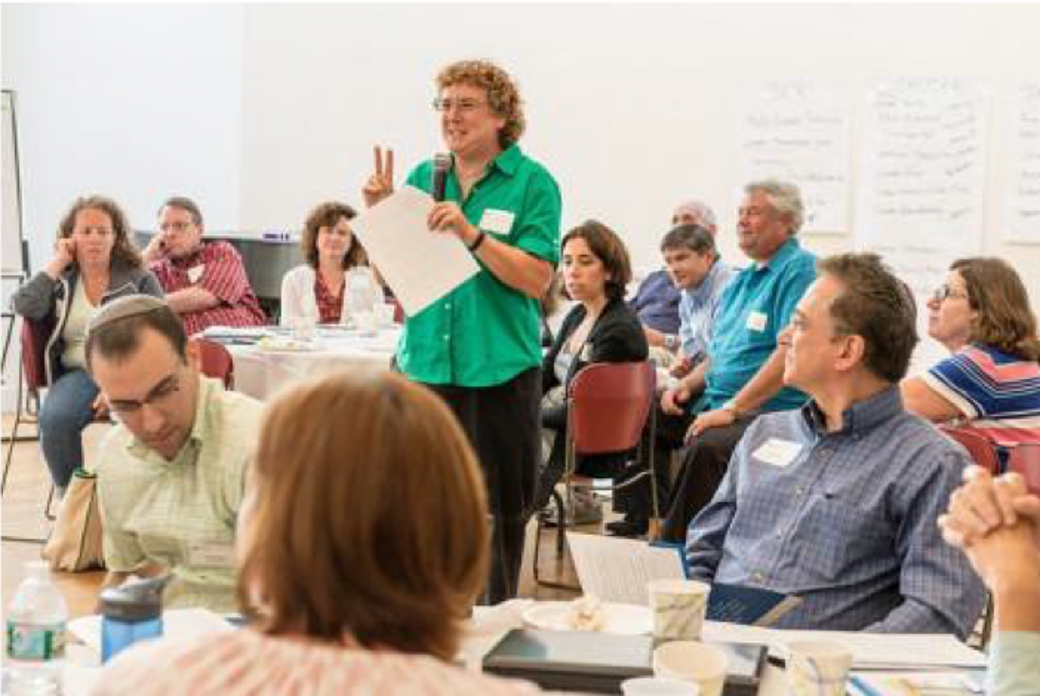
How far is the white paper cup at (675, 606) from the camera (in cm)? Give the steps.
Edge pixels: (680, 579), (679, 640)
True size ≈ 8.1 cm
Apparent size = √((680 - 679)² + (640 - 579)²) = 61 px
Focal length ≈ 1410 px
Depth = focal length · true size / apparent size = 1410 · 8.1 / 61 = 187.2 cm
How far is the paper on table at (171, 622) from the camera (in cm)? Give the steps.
Edge pixels: (71, 635), (231, 624)
True size ≈ 21.9 cm
Apparent size = √((231 - 71)² + (635 - 624)²) = 160 px
Depth = focal length · true size / apparent size = 1410 · 21.9 / 160 = 193.0 cm
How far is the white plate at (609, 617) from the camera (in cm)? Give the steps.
Edge pixels: (522, 612), (652, 621)
True size ≈ 18.9 cm
Apparent size = √((652 - 522)² + (621 - 612)²) = 130 px
Depth = focal length · true size / apparent size = 1410 · 18.9 / 130 = 205.0 cm
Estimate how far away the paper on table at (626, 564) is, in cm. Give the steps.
Edge pixels: (572, 563), (685, 577)
True size ≈ 17.5 cm
Apparent size = √((685 - 572)² + (577 - 563)²) = 114 px
Depth = focal length · true size / apparent size = 1410 · 17.5 / 114 = 216.4 cm
